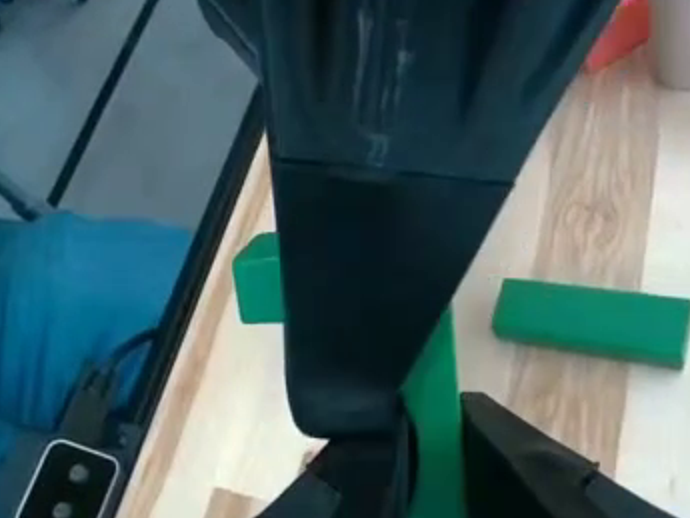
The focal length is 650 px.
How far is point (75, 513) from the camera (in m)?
0.302
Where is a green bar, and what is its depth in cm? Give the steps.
Position in the image: (607, 323)
Edges: (499, 303), (689, 335)
Span in the image = sqrt((689 - 499)**2 + (335 - 303)**2) = 193 px
Physical span ~ 7.3 cm
Distance from the camera = focal length * physical span / span in the image = 650 * 7.3 / 193 = 24.6 cm
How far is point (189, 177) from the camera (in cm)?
166.8
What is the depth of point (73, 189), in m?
1.869
